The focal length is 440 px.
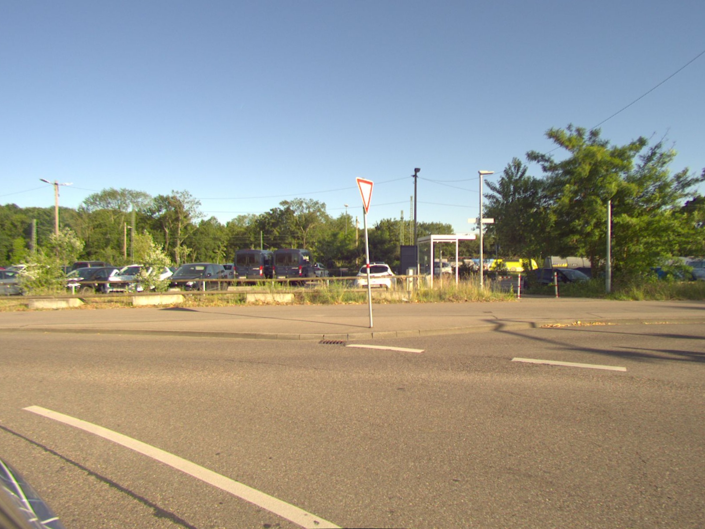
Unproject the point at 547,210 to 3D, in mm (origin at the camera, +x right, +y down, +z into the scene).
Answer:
(8738, -2364, 19449)

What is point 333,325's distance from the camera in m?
10.5

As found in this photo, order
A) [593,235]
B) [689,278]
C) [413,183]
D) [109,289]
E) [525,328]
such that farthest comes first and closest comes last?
1. [413,183]
2. [109,289]
3. [593,235]
4. [689,278]
5. [525,328]

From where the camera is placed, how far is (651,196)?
16713 millimetres

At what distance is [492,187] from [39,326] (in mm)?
17874

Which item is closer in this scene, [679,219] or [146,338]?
[146,338]

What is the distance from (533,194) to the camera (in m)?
19.4

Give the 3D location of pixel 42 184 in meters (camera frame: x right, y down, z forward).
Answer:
(-25.36, -6.35, 36.61)

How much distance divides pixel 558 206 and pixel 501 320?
8567 millimetres

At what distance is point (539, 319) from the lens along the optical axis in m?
10.5

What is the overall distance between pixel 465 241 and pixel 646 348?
1213 centimetres

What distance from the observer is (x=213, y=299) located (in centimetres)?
1662

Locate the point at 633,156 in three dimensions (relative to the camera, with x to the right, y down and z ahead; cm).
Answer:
(1187, -442, 1825)

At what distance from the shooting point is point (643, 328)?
947cm

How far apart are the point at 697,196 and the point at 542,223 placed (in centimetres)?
552

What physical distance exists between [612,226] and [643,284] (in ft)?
15.0

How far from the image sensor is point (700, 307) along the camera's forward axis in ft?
39.4

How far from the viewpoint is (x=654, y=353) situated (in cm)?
692

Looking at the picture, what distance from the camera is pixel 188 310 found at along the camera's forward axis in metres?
15.1

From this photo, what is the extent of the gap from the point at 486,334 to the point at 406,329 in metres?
1.71

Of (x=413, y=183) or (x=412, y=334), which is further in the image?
(x=413, y=183)

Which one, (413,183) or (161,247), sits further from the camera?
(413,183)

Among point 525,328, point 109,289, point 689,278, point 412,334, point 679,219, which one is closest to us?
point 412,334
